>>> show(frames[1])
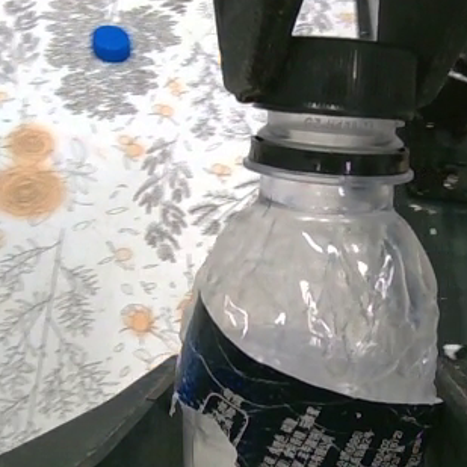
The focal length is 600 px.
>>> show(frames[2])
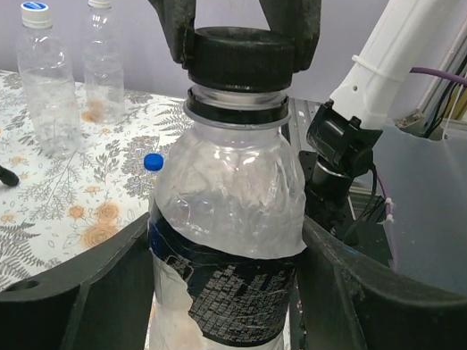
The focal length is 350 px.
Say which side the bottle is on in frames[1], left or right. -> Right.
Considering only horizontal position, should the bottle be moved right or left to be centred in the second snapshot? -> Right.
